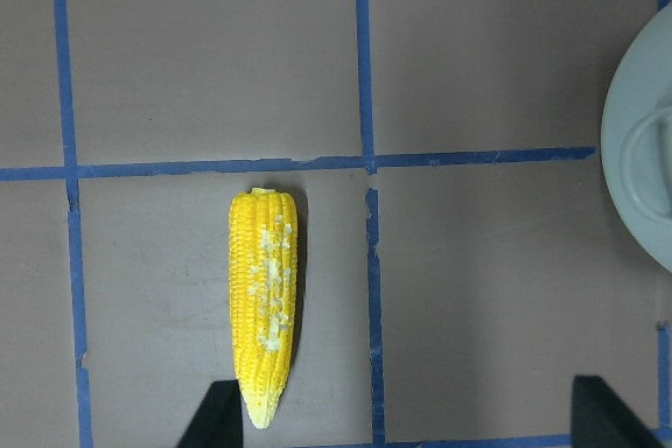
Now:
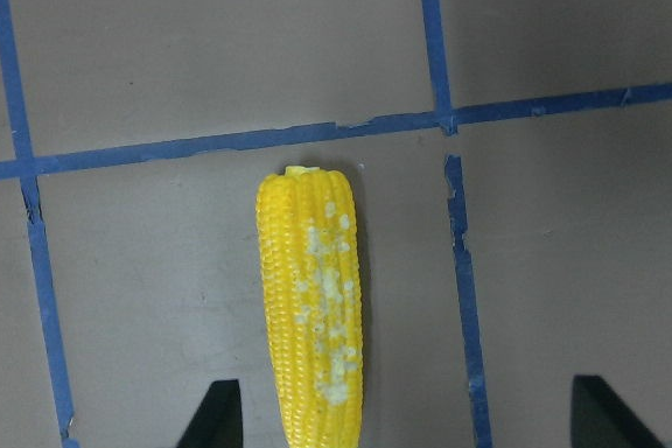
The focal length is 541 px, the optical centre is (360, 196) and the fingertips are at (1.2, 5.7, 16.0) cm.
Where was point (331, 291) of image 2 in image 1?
[274, 274]
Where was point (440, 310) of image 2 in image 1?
[354, 297]
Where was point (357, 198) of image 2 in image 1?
[300, 213]
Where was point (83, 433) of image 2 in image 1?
[92, 364]
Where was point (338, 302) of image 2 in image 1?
[278, 283]
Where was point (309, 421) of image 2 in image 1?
[251, 362]
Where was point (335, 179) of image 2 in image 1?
[284, 199]
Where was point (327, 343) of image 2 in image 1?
[268, 309]
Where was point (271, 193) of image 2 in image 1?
[239, 205]
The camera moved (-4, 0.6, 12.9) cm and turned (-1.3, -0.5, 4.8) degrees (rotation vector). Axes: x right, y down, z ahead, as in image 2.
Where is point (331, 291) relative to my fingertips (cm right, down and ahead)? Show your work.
Same point in image 1: (274, 274)
Lens distortion: small
Corrected for the turn = (274, 274) rotated by (1.3, 0.5, -4.8) degrees = (285, 268)
Parallax in x = 285 − 331 = -46 px
Pixels from centre = 285 − 360 = -75 px
Depth = (focal length × move right − pixels from centre × move ahead) ÷ parallax = (541 × (-4) − (-75) × 12.9) ÷ (-46) = (-2164 − (-967.5)) ÷ (-46) = -1196.5 ÷ (-46) = 26.0 cm
Right of the camera = (x − centre x) × depth ÷ focal length = (331 − 360) × 26.0 ÷ 541 = -1.4 cm
Down from the camera = (y − centre y) × depth ÷ focal length = (291 − 196) × 26.0 ÷ 541 = 4.6 cm
From the fingertips = (right, down, depth) − fingertips = (-1.4, 4.6, 26.0) − (1.2, 5.7, 16.0) = (-2.6, -1.1, 10.0) cm
Between the fingers? no
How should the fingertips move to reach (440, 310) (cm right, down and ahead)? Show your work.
Same point in image 1: (354, 297)
Lens distortion: small
Corrected for the turn = (354, 297) rotated by (1.3, 0.5, -4.8) degrees = (367, 284)
Parallax in x = 367 − 440 = -73 px
Pixels from centre = 367 − 360 = 7 px
Depth = (focal length × move right − pixels from centre × move ahead) ÷ parallax = (541 × (-4) − 7 × 12.9) ÷ (-73) = (-2164 − 90.3) ÷ (-73) = -2254.3 ÷ (-73) = 30.9 cm
Right of the camera = (x − centre x) × depth ÷ focal length = (440 − 360) × 30.9 ÷ 541 = 4.6 cm
Down from the camera = (y − centre y) × depth ÷ focal length = (310 − 196) × 30.9 ÷ 541 = 6.5 cm
From the fingertips = (right, down, depth) − fingertips = (4.6, 6.5, 30.9) − (1.2, 5.7, 16.0) = (3.4, 0.8, 14.9) cm
Between the fingers? no
